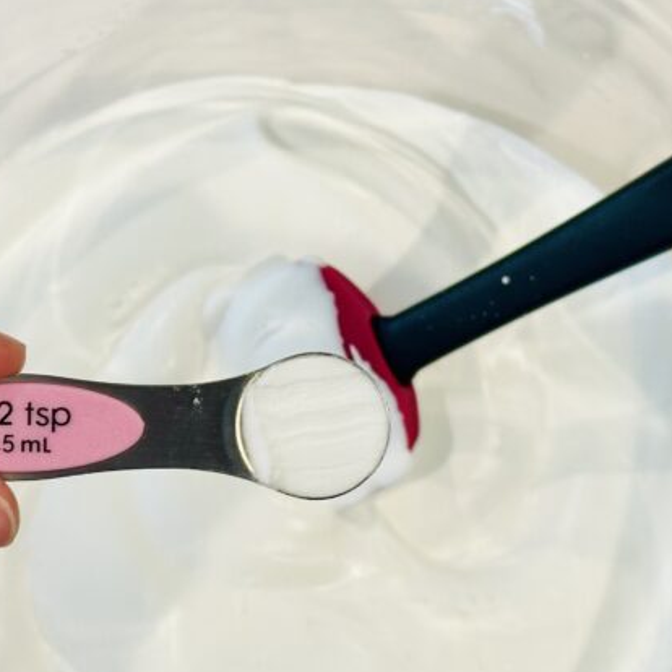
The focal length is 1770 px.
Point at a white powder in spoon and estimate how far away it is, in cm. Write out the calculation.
Pixel: (314, 426)
Endpoints: (239, 427), (388, 424)
Apparent span = sqrt((388 - 239)**2 + (427 - 424)**2) = 149 px
True span ~ 3.0 cm
Depth = focal length * true span / apparent span = 1770 * 3.0 / 149 = 35.6 cm
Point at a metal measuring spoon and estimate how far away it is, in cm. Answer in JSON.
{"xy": [52, 427], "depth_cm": 33.4}
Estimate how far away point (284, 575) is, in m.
0.415
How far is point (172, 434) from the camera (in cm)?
34.1
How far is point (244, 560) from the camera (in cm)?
41.4
